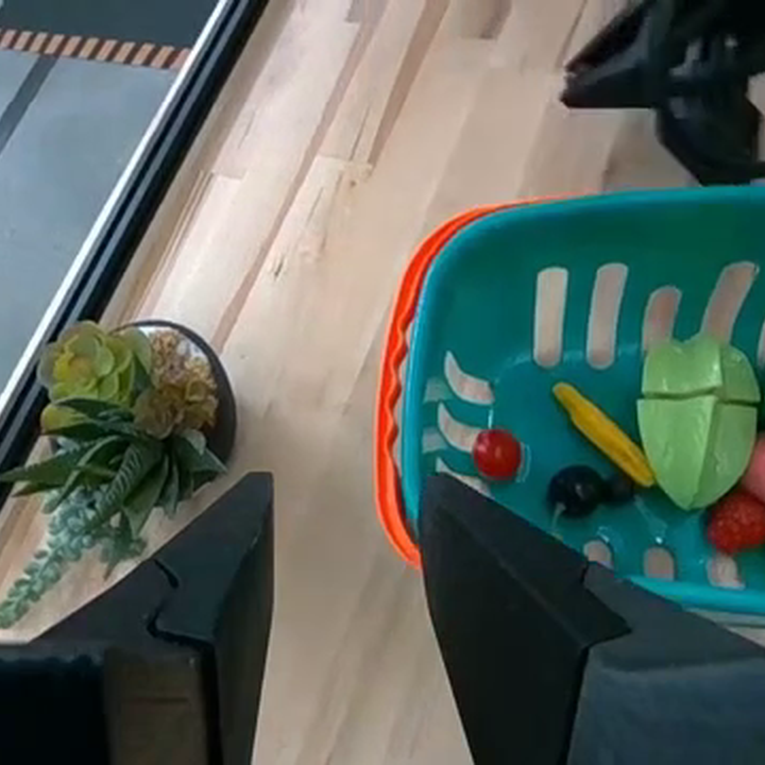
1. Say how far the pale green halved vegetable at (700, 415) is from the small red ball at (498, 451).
8.9 cm
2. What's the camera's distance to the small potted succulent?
32.4 cm
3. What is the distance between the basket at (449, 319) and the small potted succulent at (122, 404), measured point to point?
15.9 cm
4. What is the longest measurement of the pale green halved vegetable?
7.8 cm
